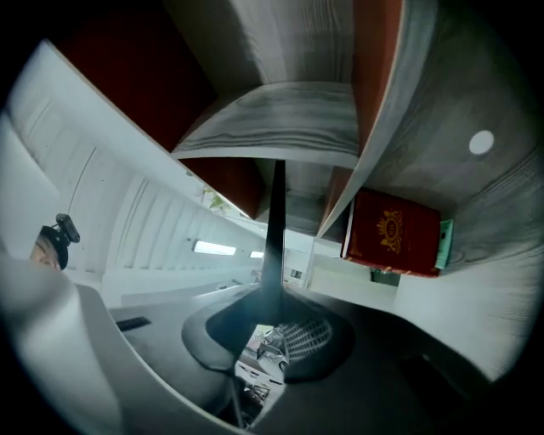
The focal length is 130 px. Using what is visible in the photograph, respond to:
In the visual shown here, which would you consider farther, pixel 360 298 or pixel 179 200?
pixel 179 200

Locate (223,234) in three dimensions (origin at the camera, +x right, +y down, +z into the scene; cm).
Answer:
(-109.8, 43.6, 277.8)

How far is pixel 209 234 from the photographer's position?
237.2 cm

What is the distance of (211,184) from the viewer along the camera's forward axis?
213 mm

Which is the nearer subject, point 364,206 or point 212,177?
point 212,177

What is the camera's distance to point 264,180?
391 millimetres

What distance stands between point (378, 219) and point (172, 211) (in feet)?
7.001

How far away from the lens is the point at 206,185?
0.212 m

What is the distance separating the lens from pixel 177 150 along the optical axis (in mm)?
126

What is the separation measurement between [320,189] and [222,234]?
2736 mm

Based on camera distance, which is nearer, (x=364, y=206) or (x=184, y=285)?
(x=364, y=206)

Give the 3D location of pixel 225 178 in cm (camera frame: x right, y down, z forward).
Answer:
(-9.3, -7.4, 24.1)

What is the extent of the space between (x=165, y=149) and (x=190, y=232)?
225.4 cm

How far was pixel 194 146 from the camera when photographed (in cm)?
11.6

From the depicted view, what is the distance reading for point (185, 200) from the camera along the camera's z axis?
173.2 cm

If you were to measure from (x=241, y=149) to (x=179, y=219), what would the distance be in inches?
84.00

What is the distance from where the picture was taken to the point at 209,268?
8.338 ft
